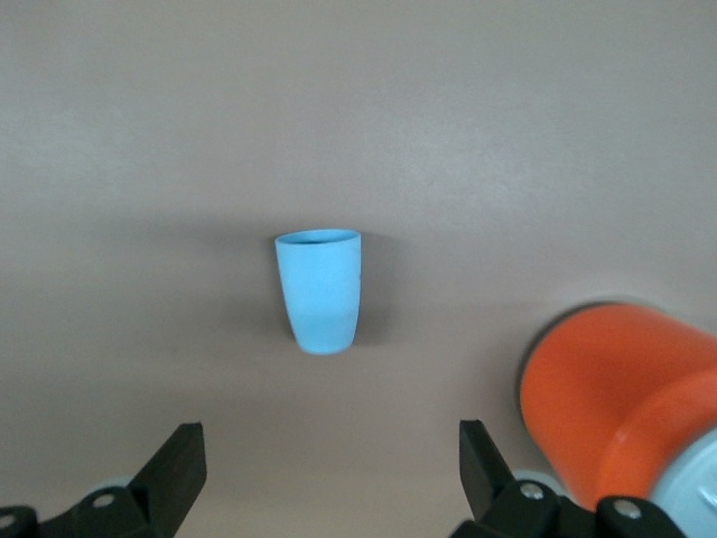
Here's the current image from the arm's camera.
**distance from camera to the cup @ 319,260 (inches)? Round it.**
14 inches

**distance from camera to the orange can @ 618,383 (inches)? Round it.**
12 inches

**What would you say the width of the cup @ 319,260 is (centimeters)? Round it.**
7 centimeters

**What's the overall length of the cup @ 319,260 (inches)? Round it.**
5 inches

